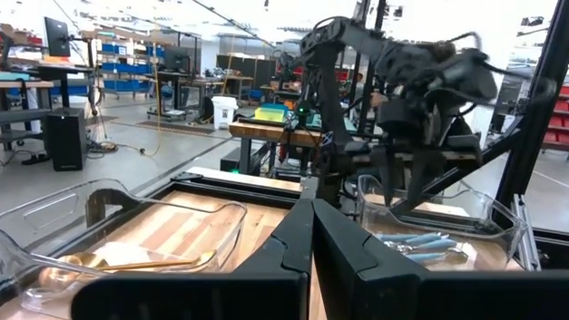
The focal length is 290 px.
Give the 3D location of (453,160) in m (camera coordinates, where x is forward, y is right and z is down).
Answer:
(0.421, 0.244, 0.001)

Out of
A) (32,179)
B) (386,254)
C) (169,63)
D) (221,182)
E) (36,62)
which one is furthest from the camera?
(169,63)

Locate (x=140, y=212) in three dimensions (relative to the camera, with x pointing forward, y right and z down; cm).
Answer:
(57.4, -28.3, 10.3)

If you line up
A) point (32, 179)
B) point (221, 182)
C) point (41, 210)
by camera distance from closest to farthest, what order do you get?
point (41, 210), point (221, 182), point (32, 179)

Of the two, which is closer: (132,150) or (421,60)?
(421,60)

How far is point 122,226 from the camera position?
523 mm

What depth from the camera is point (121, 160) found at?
3.35 meters

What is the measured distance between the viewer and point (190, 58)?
5.12 m

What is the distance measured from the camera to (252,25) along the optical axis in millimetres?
4941

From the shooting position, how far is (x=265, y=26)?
194.13 inches

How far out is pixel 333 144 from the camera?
601mm

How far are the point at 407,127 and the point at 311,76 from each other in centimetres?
30.6

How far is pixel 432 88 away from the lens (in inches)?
16.25

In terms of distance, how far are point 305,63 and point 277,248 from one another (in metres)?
0.63

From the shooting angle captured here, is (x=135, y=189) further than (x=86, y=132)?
No

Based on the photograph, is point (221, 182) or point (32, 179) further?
point (32, 179)

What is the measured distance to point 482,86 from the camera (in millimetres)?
386

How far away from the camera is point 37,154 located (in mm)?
3175

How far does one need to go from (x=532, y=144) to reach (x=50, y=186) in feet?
10.62

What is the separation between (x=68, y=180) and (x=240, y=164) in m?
1.95

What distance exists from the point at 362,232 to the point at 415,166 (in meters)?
0.38

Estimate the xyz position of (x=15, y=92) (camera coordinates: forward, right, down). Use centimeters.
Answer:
(339.4, -311.8, -79.0)

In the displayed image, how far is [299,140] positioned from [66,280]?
1.40 metres
